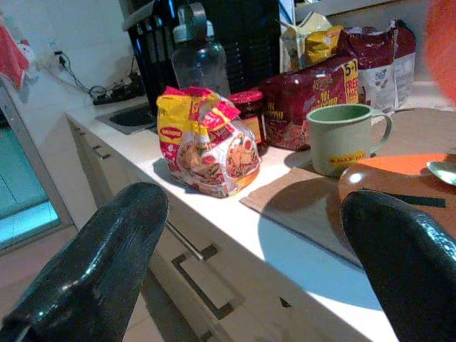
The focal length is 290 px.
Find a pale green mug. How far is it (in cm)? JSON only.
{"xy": [341, 139], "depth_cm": 35.9}
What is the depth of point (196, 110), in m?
0.387
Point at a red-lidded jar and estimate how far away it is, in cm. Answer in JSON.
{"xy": [248, 114], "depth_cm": 47.2}
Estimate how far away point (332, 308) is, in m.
0.215
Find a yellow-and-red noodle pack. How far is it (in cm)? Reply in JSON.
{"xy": [207, 146], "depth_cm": 36.4}
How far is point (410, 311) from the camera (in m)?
0.069
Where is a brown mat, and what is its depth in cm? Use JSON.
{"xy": [313, 214], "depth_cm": 32.1}
